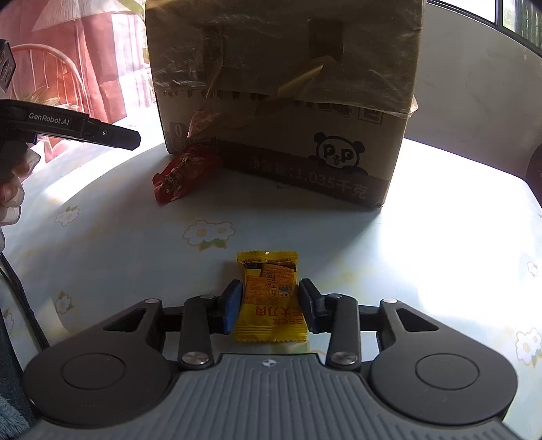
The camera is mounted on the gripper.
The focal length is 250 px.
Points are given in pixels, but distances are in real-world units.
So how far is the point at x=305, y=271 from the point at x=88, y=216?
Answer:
24.7 cm.
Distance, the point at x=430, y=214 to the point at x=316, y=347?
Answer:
19.2 cm.
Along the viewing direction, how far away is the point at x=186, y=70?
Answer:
22.8 cm.
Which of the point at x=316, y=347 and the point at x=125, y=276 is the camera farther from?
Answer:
The point at x=125, y=276.
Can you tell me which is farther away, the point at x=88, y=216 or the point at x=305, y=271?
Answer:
The point at x=88, y=216.
